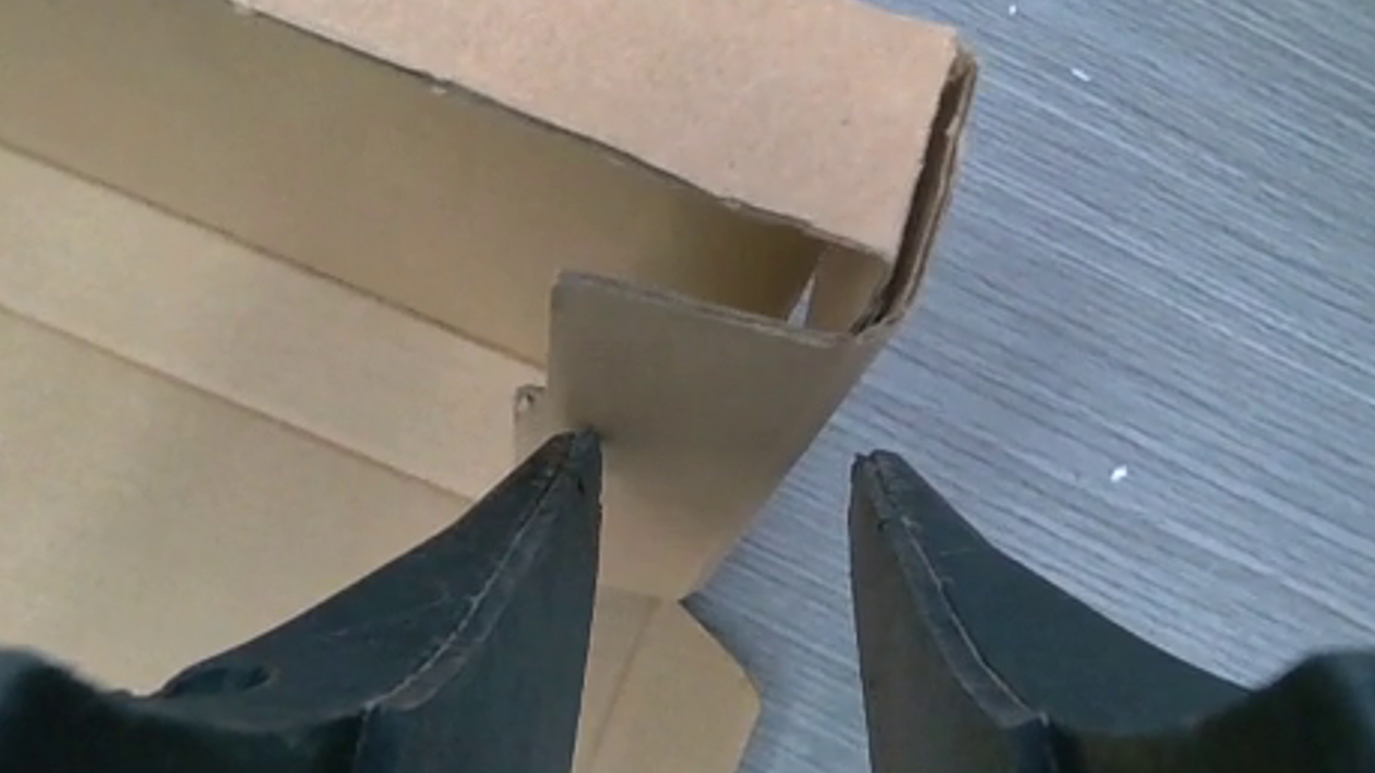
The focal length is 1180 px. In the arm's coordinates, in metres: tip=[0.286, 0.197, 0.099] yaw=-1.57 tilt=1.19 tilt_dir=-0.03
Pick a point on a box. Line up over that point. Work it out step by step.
Box: at (268, 160)
Spot straight below the gripper: (719, 473)
Gap right in the picture: about -0.072 m
Gap up in the picture: about 0.054 m
Picture right, in the arm's axes = (cos(yaw), sin(yaw)) = (cos(-1.57), sin(-1.57)) = (0.001, -1.000)
Picture up, in the arm's axes = (-sin(yaw), cos(yaw)) = (1.000, 0.001)
Move = gap right * picture right + gap up * picture up = -0.072 * (0.001, -1.000) + 0.054 * (1.000, 0.001) = (0.054, 0.072) m
New position = tip + move = (0.286, 0.197) + (0.054, 0.072) = (0.340, 0.269) m
Length of the move = sqrt(0.054^2 + 0.072^2) = 0.090 m
Lined up to begin with (within 0.02 m)? 0.090 >= 0.02, so no
